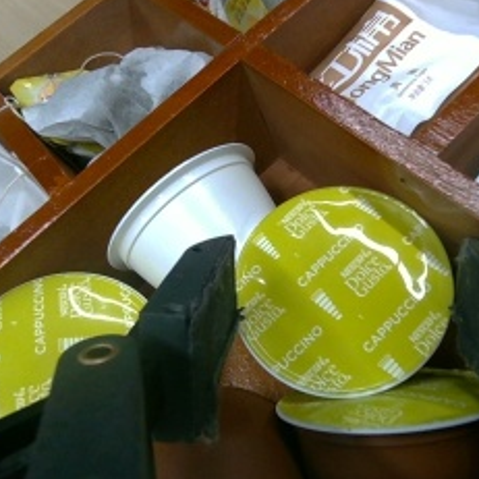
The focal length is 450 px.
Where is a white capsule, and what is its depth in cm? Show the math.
Pixel: (189, 212)
Opposite edges: (106, 251), (261, 186)
Size in pixels = √((261 − 106)² + (251 − 186)²) = 168 px
Physical size ≈ 4.5 cm
Depth = focal length × physical size / size in pixels = 450 × 4.5 / 168 = 12.1 cm
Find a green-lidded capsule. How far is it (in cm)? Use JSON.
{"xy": [347, 270], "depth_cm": 11.0}
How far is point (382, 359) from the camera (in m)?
0.10
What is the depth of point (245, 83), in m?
0.13
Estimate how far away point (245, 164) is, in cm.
12.8
